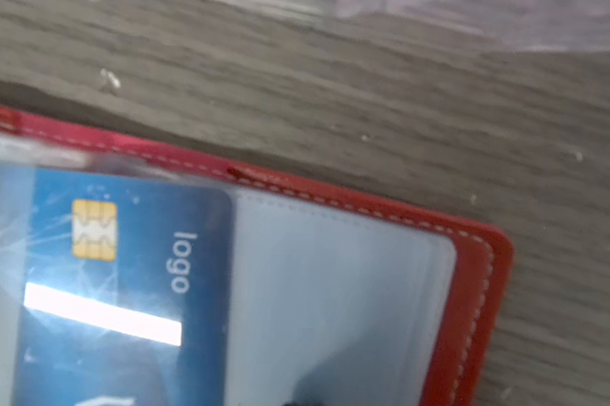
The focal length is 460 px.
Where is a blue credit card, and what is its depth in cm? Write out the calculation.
Position in the image: (115, 404)
Edge pixels: (14, 366), (223, 383)
Size in pixels = sqrt((223 - 14)**2 + (383 - 366)**2) = 210 px
Physical size ~ 4.3 cm
Distance from the camera = focal length * physical size / size in pixels = 460 * 4.3 / 210 = 9.4 cm
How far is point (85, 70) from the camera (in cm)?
9.2
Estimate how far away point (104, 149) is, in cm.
9.3
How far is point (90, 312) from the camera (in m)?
0.092
